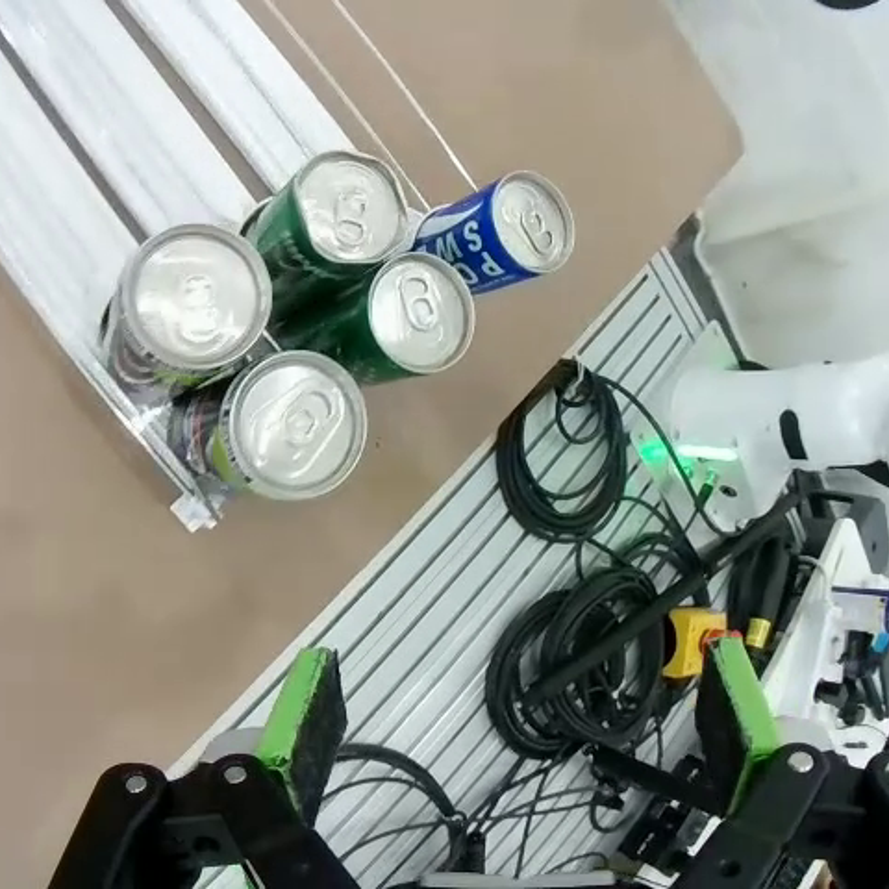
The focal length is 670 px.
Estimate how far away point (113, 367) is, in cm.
31.8
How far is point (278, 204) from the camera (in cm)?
26.6
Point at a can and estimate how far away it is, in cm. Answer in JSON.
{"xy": [504, 236], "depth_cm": 29.8}
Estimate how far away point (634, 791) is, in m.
0.719
